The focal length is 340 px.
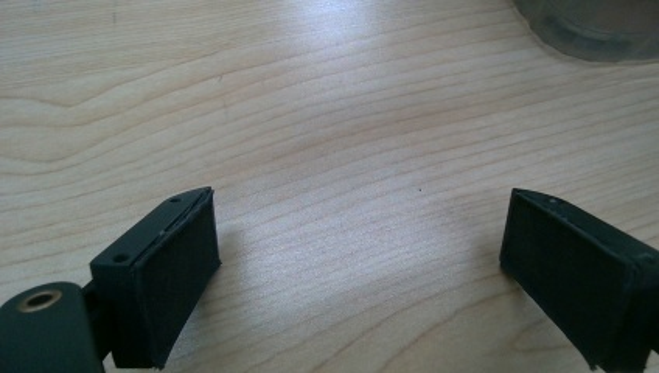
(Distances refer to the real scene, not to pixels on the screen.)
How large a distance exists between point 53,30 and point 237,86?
9.1 cm

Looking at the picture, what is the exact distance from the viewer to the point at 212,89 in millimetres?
131

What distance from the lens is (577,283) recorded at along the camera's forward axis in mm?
62

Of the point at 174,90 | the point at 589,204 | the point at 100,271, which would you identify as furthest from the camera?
the point at 174,90

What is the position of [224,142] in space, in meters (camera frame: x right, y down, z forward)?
(-0.037, -0.016, 0.119)

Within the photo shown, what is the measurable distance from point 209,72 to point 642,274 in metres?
0.14

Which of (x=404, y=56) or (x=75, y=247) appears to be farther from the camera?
(x=404, y=56)

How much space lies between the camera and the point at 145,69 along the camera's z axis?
0.14m

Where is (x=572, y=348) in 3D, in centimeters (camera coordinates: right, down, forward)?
(6.4, 4.3, 8.9)

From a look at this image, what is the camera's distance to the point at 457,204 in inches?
4.27

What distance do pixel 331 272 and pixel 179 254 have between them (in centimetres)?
4.4

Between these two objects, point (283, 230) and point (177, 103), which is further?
point (177, 103)

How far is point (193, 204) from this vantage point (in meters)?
0.08

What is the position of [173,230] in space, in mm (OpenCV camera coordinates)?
(-32, 9, 69)

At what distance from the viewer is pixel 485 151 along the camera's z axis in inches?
4.63

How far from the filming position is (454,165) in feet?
0.38

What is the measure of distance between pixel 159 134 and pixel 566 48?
16.6 cm

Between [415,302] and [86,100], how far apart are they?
13.9cm

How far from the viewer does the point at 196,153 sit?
11.7cm

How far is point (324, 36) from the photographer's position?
144mm

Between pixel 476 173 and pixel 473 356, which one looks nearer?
pixel 473 356

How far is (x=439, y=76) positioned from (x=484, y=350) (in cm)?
9.8

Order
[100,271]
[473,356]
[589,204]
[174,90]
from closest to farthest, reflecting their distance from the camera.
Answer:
[100,271] → [473,356] → [589,204] → [174,90]
